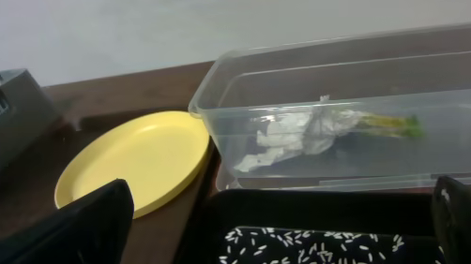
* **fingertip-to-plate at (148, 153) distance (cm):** 35.4
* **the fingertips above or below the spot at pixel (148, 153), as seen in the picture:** below
